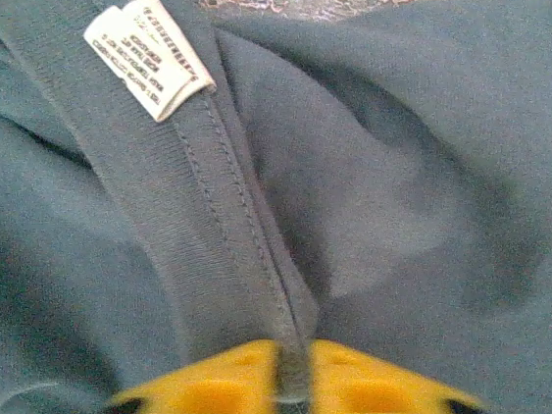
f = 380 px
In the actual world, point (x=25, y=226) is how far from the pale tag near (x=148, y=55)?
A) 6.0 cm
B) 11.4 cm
A
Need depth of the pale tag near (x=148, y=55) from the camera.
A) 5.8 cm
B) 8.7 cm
B
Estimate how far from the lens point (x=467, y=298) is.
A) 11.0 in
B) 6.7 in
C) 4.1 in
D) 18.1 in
C
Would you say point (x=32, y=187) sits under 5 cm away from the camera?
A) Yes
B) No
B
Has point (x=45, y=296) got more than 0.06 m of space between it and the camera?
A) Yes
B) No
A
